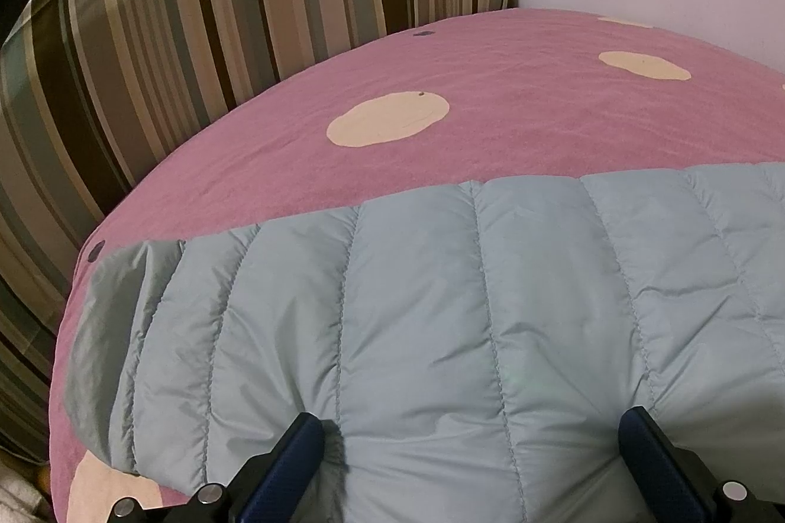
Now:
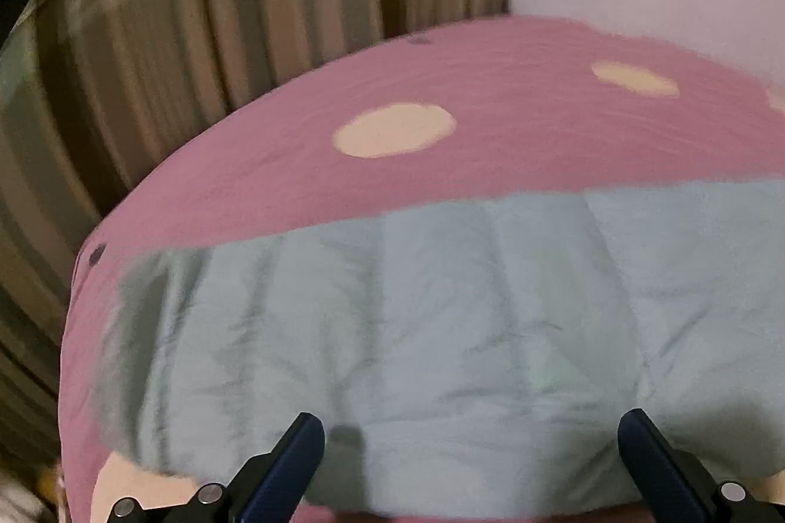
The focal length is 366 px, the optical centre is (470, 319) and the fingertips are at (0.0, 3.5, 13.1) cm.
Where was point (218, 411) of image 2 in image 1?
[182, 412]
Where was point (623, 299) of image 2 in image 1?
[621, 300]
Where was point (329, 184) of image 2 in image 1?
[316, 176]
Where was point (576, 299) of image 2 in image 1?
[568, 299]
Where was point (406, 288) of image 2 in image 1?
[381, 284]
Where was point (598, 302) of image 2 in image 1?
[592, 302]
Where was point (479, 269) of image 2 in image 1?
[457, 262]
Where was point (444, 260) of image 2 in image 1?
[423, 253]
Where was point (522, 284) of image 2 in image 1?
[505, 280]
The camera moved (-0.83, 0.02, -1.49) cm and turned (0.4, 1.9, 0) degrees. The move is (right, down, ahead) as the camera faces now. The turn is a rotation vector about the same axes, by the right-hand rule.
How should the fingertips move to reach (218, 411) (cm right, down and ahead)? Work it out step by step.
Match in image 1: (182, 412)
Lens distortion: too large to triangulate
Depth ~ 11.8 cm
Right of the camera ~ -10.1 cm
Down from the camera ~ 3.7 cm
From the fingertips = (right, down, depth) - fingertips = (-10.1, 3.7, 11.8) - (0.0, 3.5, 13.1) = (-10.1, 0.2, -1.3) cm
Would the fingertips close on that exact spot? no
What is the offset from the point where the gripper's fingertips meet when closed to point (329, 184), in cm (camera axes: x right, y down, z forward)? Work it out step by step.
Match in image 1: (316, 176)
Lens distortion: too large to triangulate
Depth ~ 22.1 cm
Right of the camera ~ -9.5 cm
Down from the camera ~ -9.0 cm
From the fingertips = (right, down, depth) - fingertips = (-9.5, -9.0, 22.1) - (0.0, 3.5, 13.1) = (-9.5, -12.5, 9.0) cm
Would the fingertips close on that exact spot? no
